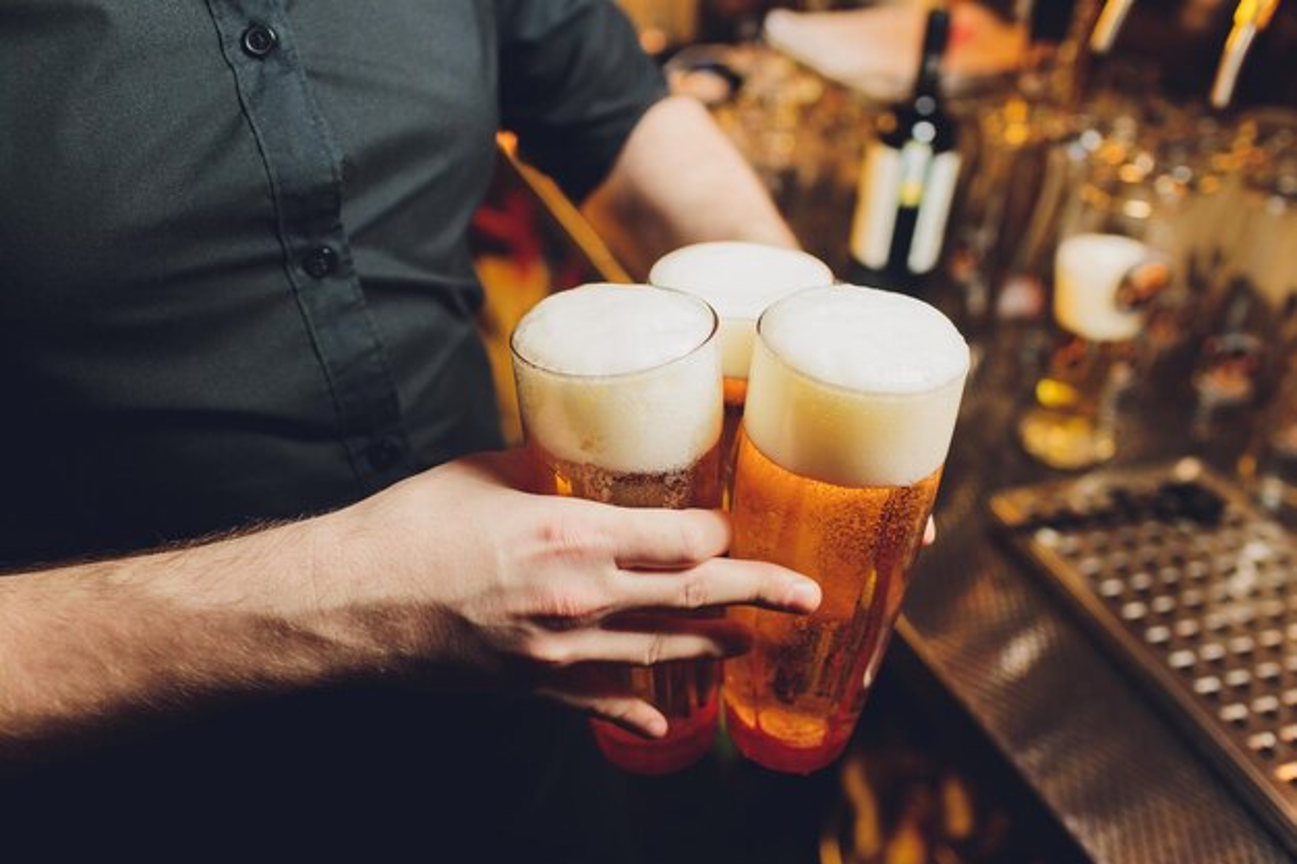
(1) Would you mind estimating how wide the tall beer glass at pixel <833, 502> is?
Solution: 64 mm
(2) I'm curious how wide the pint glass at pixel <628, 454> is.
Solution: 62 mm
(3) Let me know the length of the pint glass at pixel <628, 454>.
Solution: 159 mm
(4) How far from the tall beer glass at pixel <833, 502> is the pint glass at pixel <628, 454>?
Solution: 70 mm
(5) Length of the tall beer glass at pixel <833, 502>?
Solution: 161 mm
